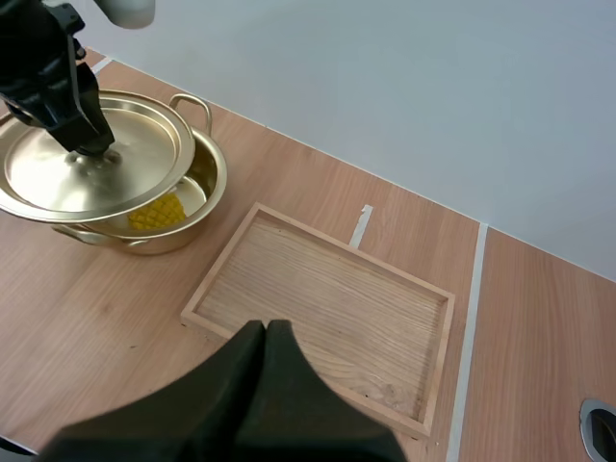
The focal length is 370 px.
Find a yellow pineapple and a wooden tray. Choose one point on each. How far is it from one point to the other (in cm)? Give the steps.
Yellow pineapple: pixel (156, 213), depth: about 37.3 cm
Wooden tray: pixel (327, 308), depth: about 40.8 cm
Gap in the image plane: about 20.1 cm
Depth gap = 40.8 - 37.3 = 3.5 cm
Distance = sqrt(gap in the image plane^2 + depth gap^2) = sqrt(20.1^2 + 3.5^2) = 20.4 cm
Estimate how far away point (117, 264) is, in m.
0.394
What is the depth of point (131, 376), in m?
0.340
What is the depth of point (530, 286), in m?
0.490
